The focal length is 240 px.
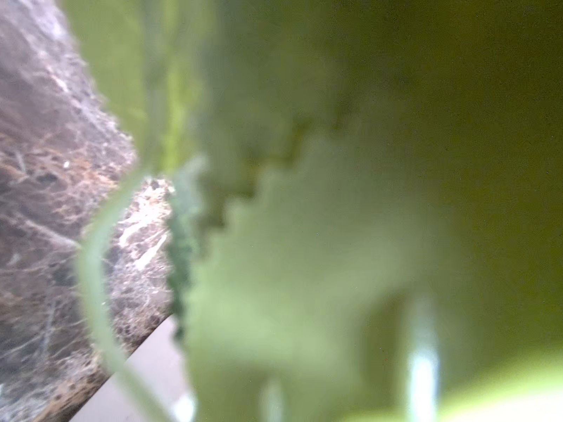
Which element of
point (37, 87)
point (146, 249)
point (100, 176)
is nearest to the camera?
point (37, 87)

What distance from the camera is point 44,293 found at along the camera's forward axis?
3.87 inches

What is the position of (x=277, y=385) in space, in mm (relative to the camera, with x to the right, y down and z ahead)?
(-1, 33, 49)

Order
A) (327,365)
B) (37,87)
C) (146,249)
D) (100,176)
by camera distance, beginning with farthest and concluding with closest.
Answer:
(146,249), (100,176), (37,87), (327,365)

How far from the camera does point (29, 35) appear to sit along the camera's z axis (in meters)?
0.092

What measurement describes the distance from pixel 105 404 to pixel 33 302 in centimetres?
6.1

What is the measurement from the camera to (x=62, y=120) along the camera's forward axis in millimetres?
102

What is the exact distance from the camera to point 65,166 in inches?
4.06

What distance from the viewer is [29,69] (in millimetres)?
92

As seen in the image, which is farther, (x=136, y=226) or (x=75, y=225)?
(x=136, y=226)

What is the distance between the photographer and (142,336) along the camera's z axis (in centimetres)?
13.9

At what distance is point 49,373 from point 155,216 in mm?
74

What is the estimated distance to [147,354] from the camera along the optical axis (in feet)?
0.460

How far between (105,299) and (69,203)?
45 mm

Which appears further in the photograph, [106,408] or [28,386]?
[106,408]

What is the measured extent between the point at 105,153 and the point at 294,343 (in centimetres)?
12.0

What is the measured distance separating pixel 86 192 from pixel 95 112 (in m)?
0.034

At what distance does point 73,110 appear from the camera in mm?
105

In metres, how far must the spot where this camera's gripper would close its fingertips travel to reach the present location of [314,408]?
0.049

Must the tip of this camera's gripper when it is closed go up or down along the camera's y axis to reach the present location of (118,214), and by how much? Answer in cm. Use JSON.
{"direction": "up", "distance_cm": 4.9}

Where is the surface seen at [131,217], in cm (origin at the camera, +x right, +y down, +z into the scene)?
(-7.8, 0.3, 13.0)

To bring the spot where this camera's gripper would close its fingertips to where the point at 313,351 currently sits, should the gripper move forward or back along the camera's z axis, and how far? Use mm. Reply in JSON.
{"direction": "back", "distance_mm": 48}

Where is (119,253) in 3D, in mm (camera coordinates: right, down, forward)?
(-80, 20, 125)

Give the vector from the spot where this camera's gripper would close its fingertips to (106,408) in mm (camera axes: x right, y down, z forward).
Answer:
(-92, 39, 26)

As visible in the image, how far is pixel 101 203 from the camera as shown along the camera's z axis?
117 millimetres

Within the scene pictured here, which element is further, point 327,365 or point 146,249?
point 146,249

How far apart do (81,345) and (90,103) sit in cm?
9.9
